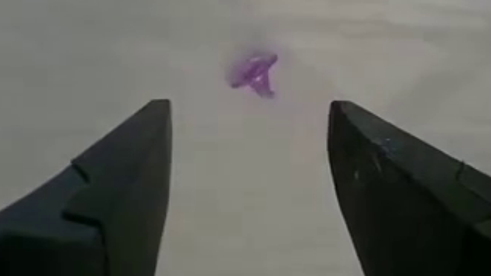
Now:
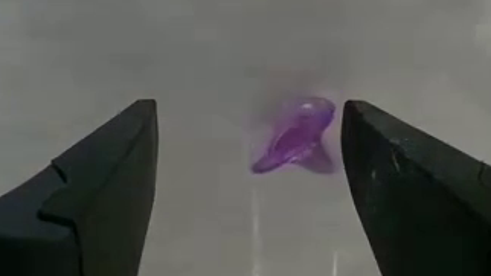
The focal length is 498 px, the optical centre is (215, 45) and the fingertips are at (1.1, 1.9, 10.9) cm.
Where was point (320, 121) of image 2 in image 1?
[267, 62]
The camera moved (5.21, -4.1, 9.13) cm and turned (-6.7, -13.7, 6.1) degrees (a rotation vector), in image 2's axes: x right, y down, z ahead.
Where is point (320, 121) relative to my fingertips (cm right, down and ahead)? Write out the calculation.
In image 1: (267, 62)
Lens distortion: small
Without the rotation = (267, 62) rotated by (6.7, 13.7, -6.1) degrees = (392, -10)
Shift in y = -10 - 121 = -131 px
Pixels from centre = -10 - 45 = -55 px
Depth = (focal length * move down - pixels from centre * move ahead) / shift = (498 * (-4.1) - (-55) * 9.13) / (-131) = (-2041.8 - (-502.15)) / (-131) = -1539.65 / (-131) = 11.8 cm
Right of the camera = (x - centre x) * depth / focal length = (320 - 215) * 11.8 / 498 = 2.5 cm
Down from the camera = (y - centre y) * depth / focal length = (121 - 45) * 11.8 / 498 = 1.8 cm
From the fingertips = (right, down, depth) - fingertips = (2.5, 1.8, 11.8) - (1.1, 1.9, 10.9) = (1.4, -0.1, 0.9) cm
If I closed now, would that point be between the fingertips? maybe
